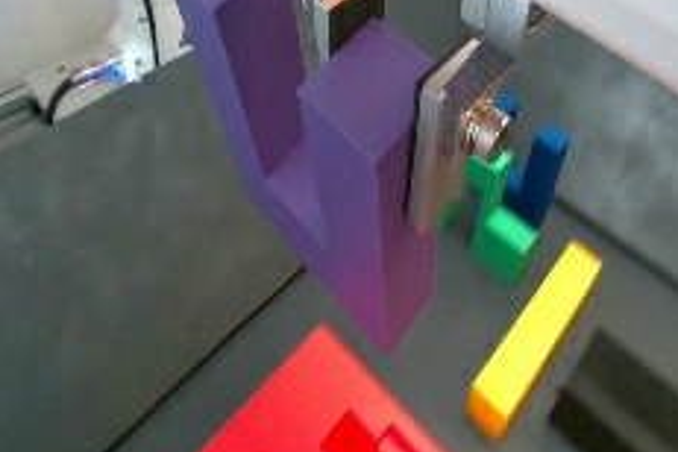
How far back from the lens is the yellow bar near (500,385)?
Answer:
Looks like 0.417 metres.
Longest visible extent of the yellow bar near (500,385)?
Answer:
Approximately 0.206 metres.
